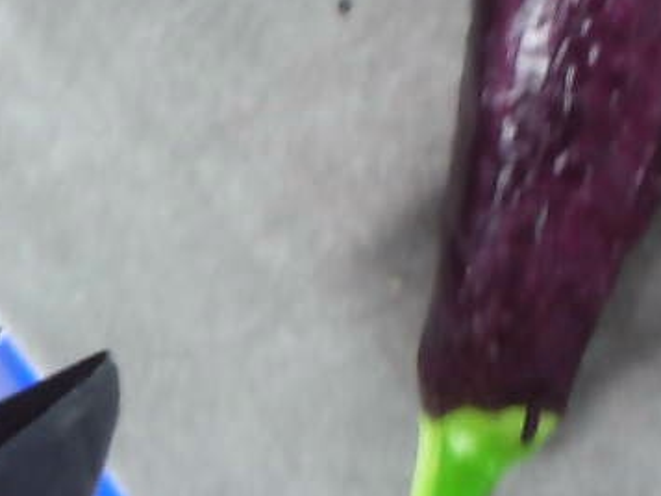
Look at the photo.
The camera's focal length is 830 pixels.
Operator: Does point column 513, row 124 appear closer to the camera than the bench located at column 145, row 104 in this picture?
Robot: yes
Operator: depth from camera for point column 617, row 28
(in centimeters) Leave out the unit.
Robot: 11.7
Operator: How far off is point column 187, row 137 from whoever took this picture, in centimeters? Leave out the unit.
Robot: 18.0
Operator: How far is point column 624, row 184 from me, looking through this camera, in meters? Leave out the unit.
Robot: 0.126
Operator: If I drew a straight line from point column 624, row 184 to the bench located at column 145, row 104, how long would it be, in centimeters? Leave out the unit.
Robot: 10.4
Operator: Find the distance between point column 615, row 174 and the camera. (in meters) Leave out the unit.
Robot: 0.125
